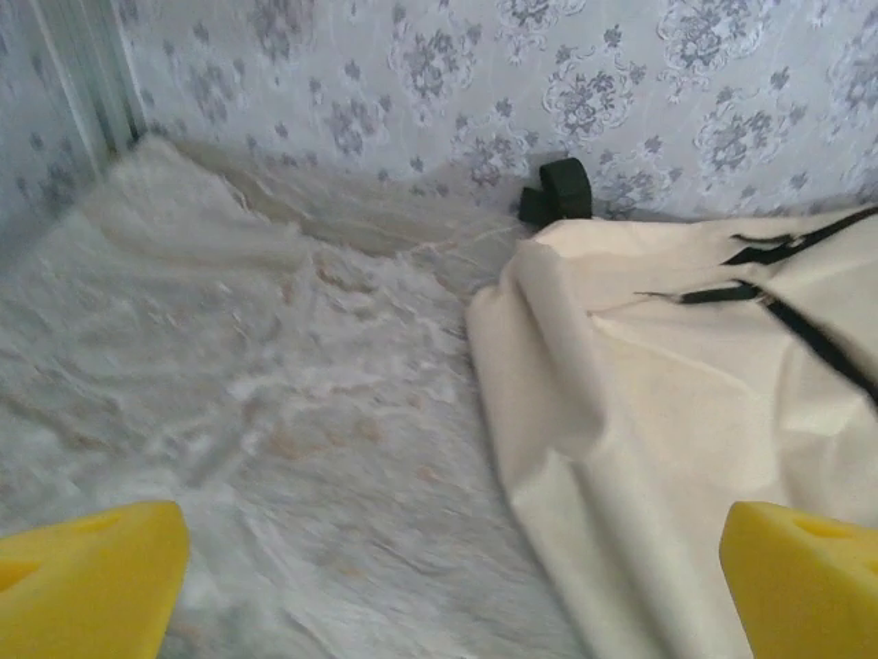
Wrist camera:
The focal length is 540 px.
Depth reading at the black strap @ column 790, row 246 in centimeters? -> 40.7
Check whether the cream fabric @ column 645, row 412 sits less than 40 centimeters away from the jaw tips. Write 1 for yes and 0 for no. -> 1
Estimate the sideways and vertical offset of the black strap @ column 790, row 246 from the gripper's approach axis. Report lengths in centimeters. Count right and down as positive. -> [25.9, 4.6]
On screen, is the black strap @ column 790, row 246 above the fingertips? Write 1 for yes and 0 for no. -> 1
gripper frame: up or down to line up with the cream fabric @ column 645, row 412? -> down
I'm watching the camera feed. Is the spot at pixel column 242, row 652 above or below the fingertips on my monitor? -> below
